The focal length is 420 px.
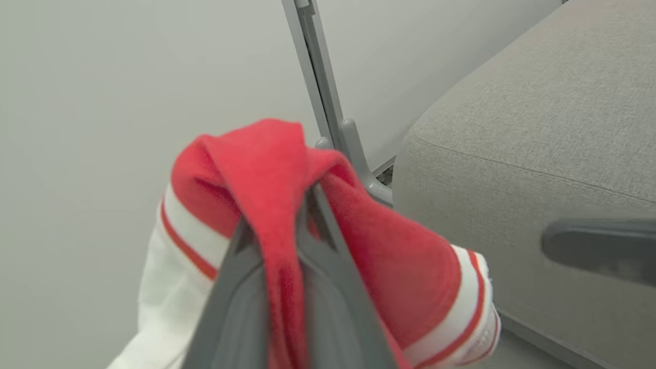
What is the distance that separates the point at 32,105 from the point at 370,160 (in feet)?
2.202

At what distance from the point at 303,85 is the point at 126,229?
0.393 meters

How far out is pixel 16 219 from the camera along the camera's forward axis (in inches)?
19.62

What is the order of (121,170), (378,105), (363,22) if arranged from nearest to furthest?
(121,170), (363,22), (378,105)

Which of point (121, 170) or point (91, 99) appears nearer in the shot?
point (91, 99)

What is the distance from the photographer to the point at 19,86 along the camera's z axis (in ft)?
1.517

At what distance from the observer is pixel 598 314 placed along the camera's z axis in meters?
0.451

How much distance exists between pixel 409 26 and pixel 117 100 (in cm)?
64.8

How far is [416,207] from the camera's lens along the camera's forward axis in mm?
595

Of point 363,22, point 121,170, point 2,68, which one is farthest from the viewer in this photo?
point 363,22

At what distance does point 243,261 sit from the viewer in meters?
0.074

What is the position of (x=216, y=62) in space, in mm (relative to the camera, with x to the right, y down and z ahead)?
(-173, -191, 633)

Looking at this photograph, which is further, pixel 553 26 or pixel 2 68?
pixel 553 26

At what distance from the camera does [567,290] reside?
464mm

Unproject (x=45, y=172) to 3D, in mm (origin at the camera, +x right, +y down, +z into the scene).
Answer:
(-362, -15, 508)

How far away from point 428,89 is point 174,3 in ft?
2.188

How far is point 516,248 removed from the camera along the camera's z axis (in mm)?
490

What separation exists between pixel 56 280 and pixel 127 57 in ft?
1.055

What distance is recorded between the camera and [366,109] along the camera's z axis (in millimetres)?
909

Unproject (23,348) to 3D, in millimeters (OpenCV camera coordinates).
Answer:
(-414, 224, 545)

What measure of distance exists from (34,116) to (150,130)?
14.9cm

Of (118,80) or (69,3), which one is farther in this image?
(118,80)

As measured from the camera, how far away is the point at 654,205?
382 mm
